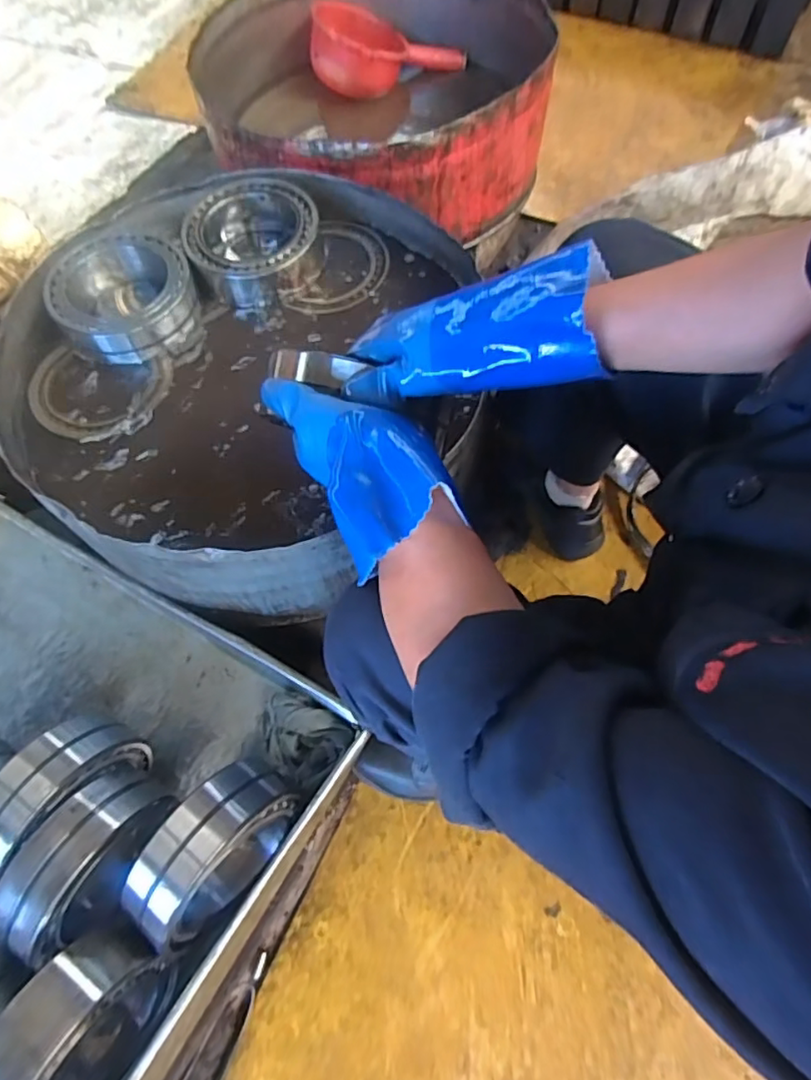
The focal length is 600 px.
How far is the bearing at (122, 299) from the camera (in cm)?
74.6
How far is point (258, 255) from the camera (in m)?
0.742
